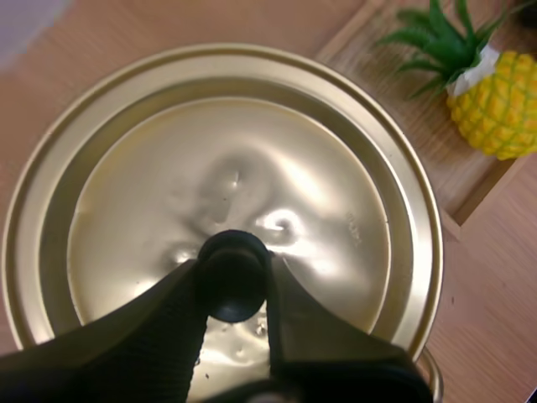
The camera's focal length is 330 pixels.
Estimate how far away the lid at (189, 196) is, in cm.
14.4
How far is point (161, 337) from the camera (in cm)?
7.7
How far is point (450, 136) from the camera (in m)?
0.24
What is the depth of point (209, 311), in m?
0.11
